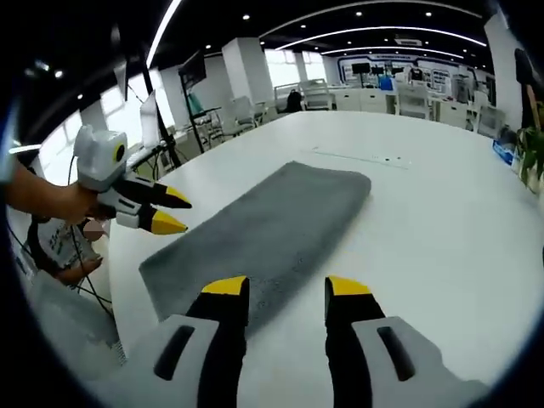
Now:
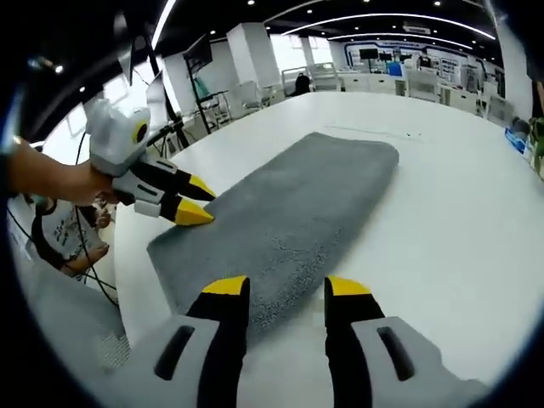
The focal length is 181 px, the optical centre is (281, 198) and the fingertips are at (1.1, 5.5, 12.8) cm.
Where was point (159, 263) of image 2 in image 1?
[150, 281]
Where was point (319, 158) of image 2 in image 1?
[294, 190]
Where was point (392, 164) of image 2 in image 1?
[363, 194]
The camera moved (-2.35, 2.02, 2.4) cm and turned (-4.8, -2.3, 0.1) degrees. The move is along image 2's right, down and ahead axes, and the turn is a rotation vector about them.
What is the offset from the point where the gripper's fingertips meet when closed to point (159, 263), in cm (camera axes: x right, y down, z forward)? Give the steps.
Match in image 1: (150, 281)
Lens distortion: too large to triangulate
Depth by eye ≈ 16.5 cm
Right of the camera ≈ -14.3 cm
Down from the camera ≈ 7.6 cm
Offset = (right, down, depth) − fingertips = (-14.3, 7.6, 16.5) − (1.1, 5.5, 12.8) = (-15.4, 2.1, 3.7) cm
Is that point where the fingertips would close? no
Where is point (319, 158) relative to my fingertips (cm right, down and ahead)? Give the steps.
Match in image 1: (294, 190)
Lens distortion: small
Corrected for the turn = (294, 190) rotated by (4.8, 2.3, -0.1) degrees = (301, 175)
Disparity in x = 301 − 319 = -18 px
Pixels from centre = 301 − 281 = 20 px
Depth = (focal length × move right − pixels from centre × move ahead) / disparity = (181 × (-2.35) − 20 × 2.4) / (-18) = (-425.35 − 48) / (-18) = -473.35 / (-18) = 26.3 cm
Right of the camera ≈ 5.6 cm
Down from the camera ≈ -6.1 cm
Offset = (right, down, depth) − fingertips = (5.6, -6.1, 26.3) − (1.1, 5.5, 12.8) = (4.5, -11.6, 13.5) cm
Is that point where the fingertips would close? no
